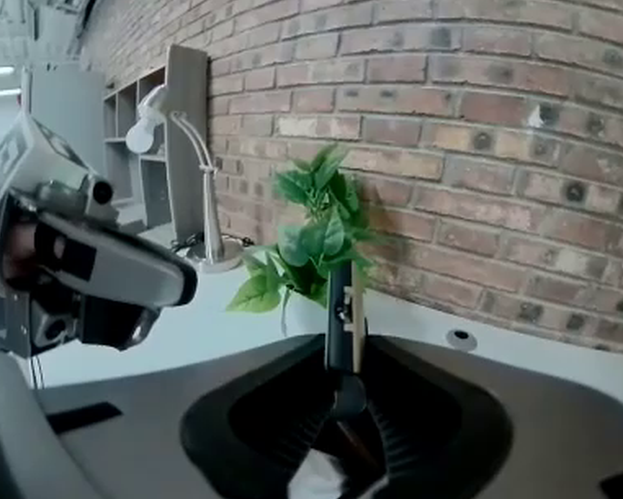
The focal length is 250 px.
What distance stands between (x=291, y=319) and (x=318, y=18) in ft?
2.074

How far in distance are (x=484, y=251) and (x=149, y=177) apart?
3.502ft

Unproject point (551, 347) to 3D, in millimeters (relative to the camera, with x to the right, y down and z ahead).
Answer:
(446, 208, 335)

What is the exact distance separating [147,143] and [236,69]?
1.209ft

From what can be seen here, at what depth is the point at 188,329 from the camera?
437 millimetres

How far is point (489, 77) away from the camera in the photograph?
0.908 ft

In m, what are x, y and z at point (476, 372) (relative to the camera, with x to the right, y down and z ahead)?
(0.051, 0.041, 0.066)

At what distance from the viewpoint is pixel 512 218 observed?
336 mm

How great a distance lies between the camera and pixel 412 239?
0.461 metres

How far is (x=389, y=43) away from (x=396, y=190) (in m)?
0.285

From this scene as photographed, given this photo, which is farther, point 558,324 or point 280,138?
point 280,138

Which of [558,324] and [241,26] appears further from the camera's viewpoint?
[241,26]

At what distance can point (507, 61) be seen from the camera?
248mm

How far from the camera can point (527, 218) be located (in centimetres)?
32.1

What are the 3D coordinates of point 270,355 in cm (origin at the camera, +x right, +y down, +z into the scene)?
(-1.6, 4.0, 9.1)

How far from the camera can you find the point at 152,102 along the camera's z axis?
14.74 inches

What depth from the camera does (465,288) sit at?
0.429 meters

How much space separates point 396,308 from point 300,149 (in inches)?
16.32

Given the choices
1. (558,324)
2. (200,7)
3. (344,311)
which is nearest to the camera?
(344,311)

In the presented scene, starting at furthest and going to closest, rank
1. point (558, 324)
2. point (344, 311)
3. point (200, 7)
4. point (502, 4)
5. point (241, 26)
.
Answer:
point (200, 7) > point (241, 26) > point (558, 324) > point (502, 4) > point (344, 311)

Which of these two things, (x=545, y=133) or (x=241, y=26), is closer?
(x=545, y=133)

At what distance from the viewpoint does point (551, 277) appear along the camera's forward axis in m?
0.321

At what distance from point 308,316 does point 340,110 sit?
16.33 inches
